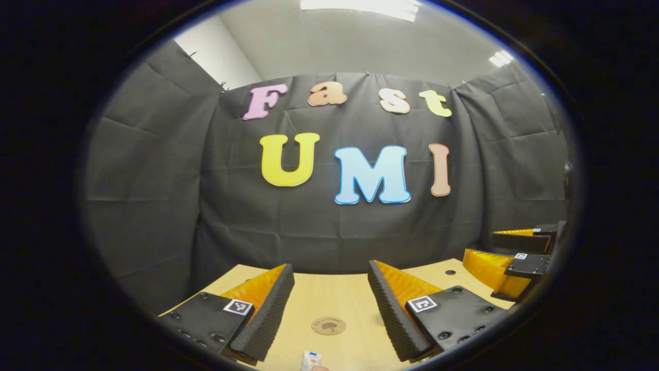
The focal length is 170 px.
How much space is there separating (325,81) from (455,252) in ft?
5.70

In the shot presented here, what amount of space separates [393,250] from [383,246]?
0.232ft

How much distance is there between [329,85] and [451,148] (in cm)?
104.0

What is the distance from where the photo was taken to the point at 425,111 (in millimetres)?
939

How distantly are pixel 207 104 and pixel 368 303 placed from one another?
183.8 cm

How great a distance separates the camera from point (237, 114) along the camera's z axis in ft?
3.23

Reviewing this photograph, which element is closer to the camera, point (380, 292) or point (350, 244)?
point (380, 292)

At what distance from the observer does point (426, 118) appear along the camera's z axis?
0.93 m

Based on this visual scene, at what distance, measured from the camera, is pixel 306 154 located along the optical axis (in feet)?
3.09

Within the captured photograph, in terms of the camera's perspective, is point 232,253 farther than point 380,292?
Yes

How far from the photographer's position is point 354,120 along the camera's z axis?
0.96 meters

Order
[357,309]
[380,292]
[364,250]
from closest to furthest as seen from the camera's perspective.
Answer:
[380,292], [357,309], [364,250]

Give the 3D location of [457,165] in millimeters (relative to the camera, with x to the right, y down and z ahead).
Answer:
(918, -203, 900)

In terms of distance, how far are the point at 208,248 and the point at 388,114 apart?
64.98 inches

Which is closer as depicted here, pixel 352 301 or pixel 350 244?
pixel 352 301

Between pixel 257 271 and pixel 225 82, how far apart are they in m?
1.89

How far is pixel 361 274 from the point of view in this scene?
0.78 m

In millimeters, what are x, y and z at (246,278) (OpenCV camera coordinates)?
(-408, 495, 630)

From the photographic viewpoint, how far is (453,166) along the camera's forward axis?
0.90 metres

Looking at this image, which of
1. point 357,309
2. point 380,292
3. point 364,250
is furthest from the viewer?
point 364,250

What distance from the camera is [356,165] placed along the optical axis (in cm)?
91.8

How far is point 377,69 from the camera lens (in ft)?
5.00

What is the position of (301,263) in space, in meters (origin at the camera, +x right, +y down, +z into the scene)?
(-0.159, 0.484, 0.865)
